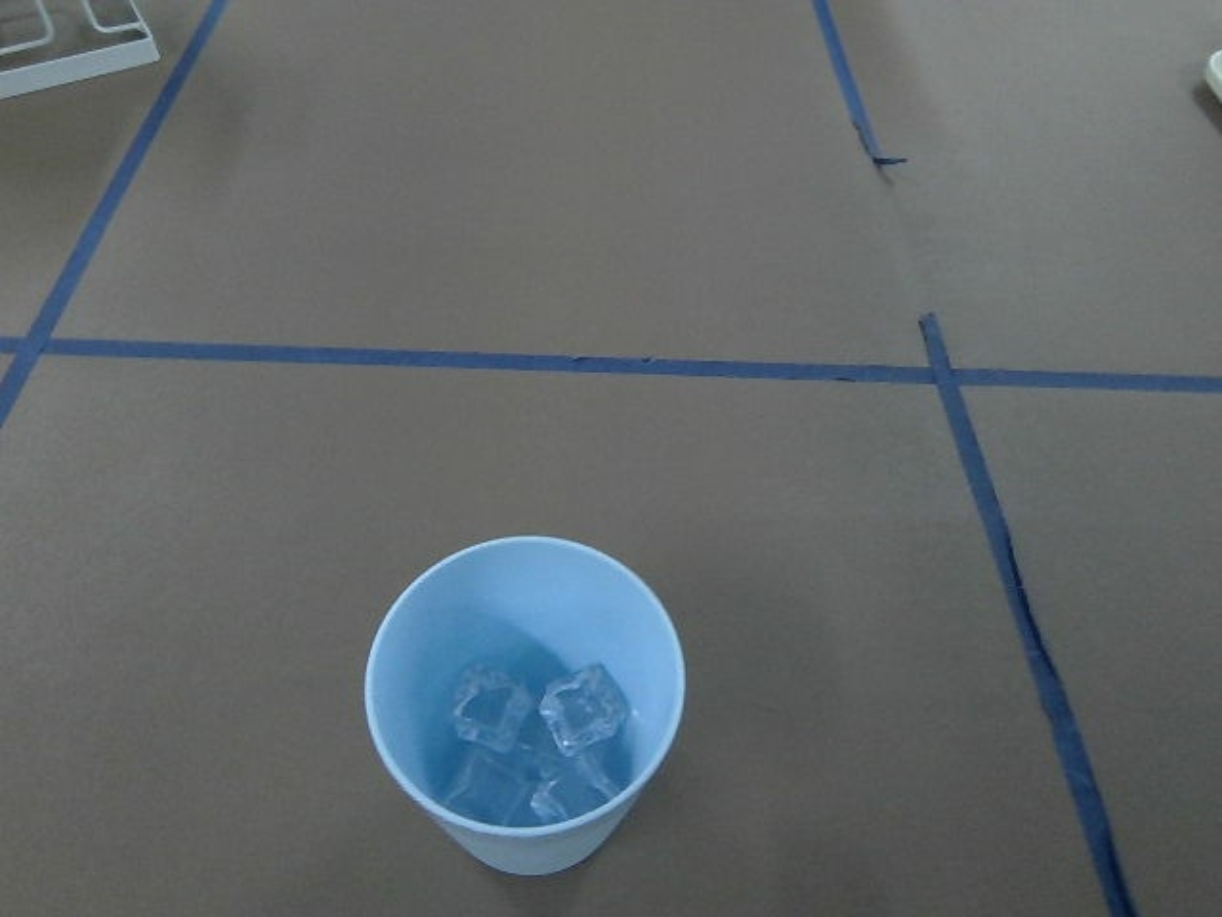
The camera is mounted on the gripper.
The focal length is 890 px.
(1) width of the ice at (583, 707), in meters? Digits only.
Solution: 0.024
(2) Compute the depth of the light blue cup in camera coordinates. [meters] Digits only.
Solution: 0.256
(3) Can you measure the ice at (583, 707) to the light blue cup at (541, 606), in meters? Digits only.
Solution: 0.033
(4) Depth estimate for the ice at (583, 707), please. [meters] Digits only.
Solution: 0.261
